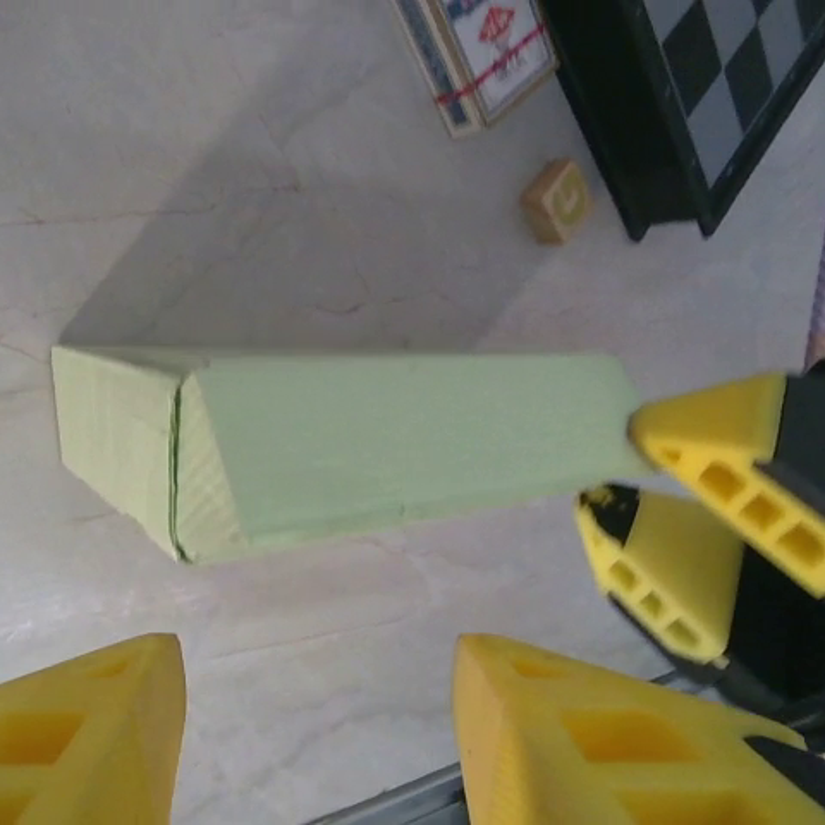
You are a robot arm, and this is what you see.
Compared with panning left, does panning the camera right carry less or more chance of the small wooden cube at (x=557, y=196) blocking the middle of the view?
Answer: more
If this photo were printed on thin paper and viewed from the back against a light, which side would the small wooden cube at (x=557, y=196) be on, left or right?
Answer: left
